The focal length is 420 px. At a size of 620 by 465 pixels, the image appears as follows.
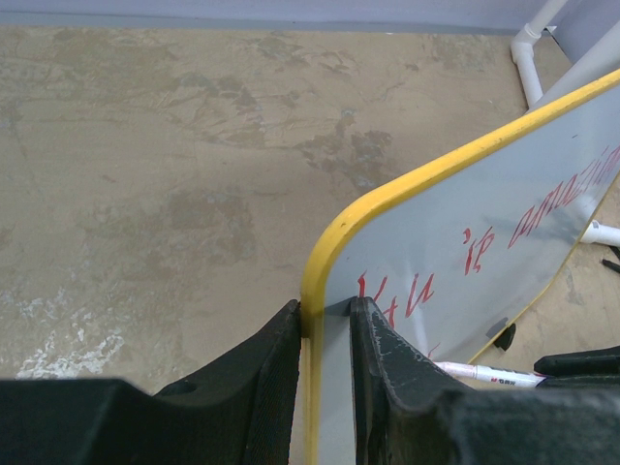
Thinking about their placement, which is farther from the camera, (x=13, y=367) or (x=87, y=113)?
(x=87, y=113)

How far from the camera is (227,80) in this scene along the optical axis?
48.2 centimetres

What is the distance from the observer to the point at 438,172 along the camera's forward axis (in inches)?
5.29

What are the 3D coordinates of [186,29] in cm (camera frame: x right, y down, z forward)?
(-14.3, -23.7, 50.2)

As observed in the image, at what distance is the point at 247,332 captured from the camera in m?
0.36

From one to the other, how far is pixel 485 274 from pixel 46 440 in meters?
0.25

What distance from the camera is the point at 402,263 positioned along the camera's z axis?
6.21 inches

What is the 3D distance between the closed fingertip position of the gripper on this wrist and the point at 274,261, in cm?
25.2

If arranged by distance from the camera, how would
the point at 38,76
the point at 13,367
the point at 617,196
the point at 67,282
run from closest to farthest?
1. the point at 13,367
2. the point at 67,282
3. the point at 38,76
4. the point at 617,196

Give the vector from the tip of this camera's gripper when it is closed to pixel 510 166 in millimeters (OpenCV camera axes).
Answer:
(78, -54, 23)

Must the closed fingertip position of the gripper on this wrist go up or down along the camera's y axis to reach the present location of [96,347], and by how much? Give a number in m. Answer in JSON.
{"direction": "down", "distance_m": 0.061}

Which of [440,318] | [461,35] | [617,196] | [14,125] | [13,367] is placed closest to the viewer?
[440,318]

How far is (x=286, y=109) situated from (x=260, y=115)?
0.109 feet

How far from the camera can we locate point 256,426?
63 mm

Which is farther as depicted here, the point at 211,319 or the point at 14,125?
the point at 14,125

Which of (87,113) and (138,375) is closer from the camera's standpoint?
(138,375)

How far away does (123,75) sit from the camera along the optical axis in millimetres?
447

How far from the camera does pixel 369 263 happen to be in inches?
5.55

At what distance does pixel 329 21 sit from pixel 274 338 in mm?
595

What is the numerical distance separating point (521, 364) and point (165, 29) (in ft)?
1.79

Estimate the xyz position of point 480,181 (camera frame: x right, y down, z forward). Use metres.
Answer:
(0.069, -0.020, 0.161)

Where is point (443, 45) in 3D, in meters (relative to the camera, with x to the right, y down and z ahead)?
(0.214, -0.300, 0.647)

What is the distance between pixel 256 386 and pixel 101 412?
45mm

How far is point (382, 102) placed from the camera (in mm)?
544

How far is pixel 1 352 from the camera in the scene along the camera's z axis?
31.1cm

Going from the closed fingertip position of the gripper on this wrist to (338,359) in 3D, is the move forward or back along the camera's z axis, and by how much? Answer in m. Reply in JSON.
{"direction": "forward", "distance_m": 0.021}

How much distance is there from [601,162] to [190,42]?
44.0 centimetres
